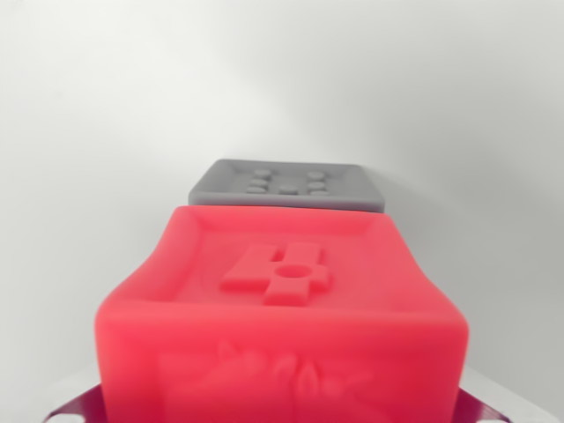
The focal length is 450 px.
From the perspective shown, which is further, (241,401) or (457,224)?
(457,224)

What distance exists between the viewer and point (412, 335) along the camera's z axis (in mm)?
70

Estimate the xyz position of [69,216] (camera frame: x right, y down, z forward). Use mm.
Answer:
(-88, 1, 180)

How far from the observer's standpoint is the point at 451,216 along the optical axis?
0.178 m

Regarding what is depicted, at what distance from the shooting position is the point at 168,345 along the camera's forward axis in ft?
0.231

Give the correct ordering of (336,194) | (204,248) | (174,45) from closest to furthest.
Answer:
(204,248), (336,194), (174,45)

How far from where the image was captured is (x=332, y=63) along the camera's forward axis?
0.162 m

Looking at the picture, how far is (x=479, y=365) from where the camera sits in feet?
0.645

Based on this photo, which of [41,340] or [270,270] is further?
[41,340]

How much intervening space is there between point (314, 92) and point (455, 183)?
65 millimetres

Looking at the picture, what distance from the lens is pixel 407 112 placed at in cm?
16.7

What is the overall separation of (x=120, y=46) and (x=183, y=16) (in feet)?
0.084

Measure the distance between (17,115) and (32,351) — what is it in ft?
0.335

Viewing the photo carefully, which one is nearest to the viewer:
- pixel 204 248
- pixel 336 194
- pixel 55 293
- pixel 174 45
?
pixel 204 248

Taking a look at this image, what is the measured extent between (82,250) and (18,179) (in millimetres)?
36

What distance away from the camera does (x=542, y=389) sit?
200 millimetres

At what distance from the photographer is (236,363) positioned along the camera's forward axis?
0.071m

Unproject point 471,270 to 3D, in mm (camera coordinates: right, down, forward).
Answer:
(75, 23, 184)

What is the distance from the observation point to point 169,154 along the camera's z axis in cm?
17.2

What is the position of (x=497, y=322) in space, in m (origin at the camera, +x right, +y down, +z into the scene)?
(0.088, 0.046, 0.191)

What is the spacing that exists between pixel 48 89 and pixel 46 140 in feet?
0.063

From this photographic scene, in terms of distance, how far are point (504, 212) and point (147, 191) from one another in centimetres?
14.1

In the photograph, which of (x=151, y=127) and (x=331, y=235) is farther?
(x=151, y=127)
